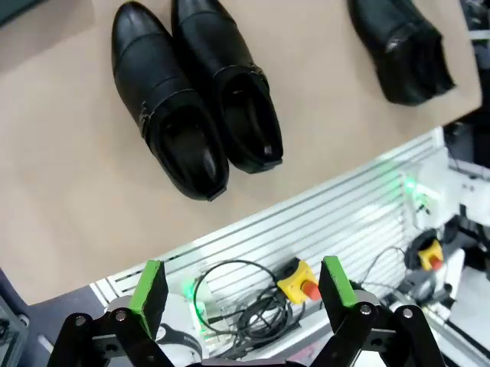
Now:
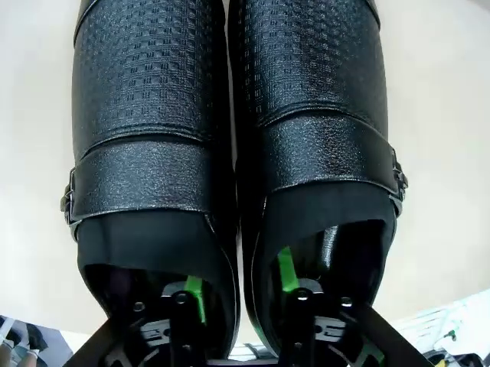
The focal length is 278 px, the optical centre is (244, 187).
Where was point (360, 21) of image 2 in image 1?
[224, 26]
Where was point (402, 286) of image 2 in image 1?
[322, 148]
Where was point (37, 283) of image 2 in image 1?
[103, 226]
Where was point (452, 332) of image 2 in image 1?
[422, 208]
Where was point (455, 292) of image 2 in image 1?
[372, 149]
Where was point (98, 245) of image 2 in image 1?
[163, 114]
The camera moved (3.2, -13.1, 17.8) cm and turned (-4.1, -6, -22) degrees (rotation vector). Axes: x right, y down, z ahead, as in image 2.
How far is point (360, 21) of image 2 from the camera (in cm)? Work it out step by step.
Same point in image 1: (224, 26)
Lens distortion: too large to triangulate
Depth ≈ 10.2 cm
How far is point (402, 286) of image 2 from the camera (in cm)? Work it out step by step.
Same point in image 1: (322, 148)
Lens distortion: too large to triangulate
Depth ≈ 23.5 cm
